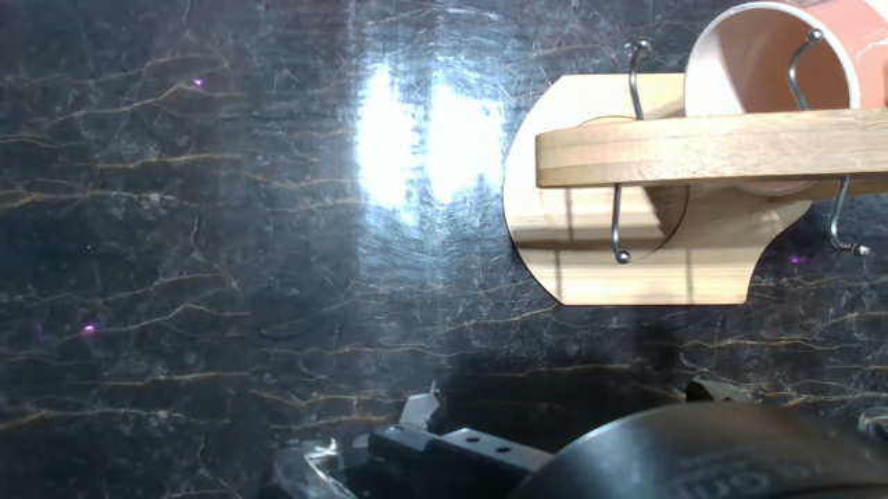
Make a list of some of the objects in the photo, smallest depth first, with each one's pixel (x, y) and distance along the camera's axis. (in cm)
1. pink mug: [740, 63], 30.4 cm
2. wooden mug rack: [613, 196], 41.3 cm

